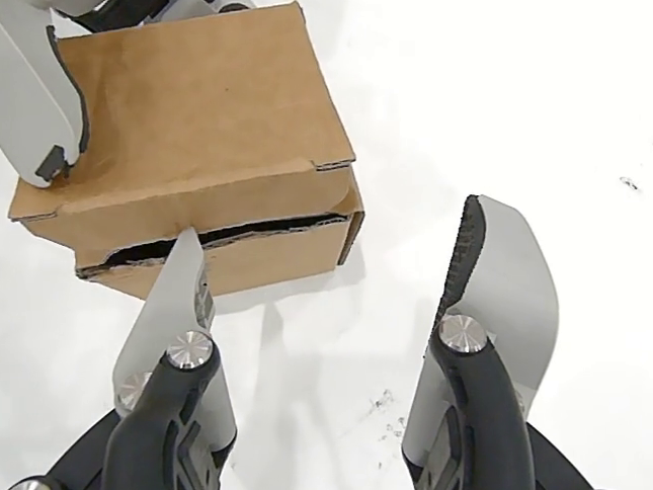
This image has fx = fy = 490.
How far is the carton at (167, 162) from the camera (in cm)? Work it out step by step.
Actual size ~ 8.0 cm
Edge pixels: (16, 187), (345, 134)
Size in pixels = sqrt((345 - 16)**2 + (187 - 134)**2) = 333 px
Distance = focal length * actual size / size in pixels = 490 * 8.0 / 333 = 11.8 cm
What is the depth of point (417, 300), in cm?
22.6
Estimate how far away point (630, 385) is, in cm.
22.4
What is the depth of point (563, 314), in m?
0.23
